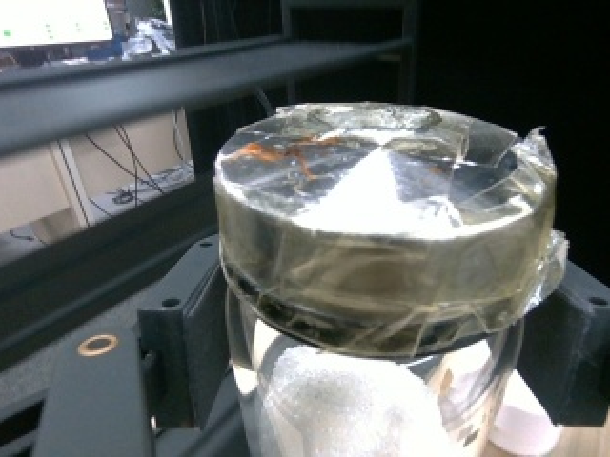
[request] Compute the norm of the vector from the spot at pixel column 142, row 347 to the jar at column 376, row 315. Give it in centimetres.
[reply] 4.4 centimetres
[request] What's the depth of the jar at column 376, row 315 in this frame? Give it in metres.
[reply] 0.060 metres
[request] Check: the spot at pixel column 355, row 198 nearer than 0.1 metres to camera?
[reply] yes
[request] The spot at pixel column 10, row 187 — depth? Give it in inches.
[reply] 54.0 inches
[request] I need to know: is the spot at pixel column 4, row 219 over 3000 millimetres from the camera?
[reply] no
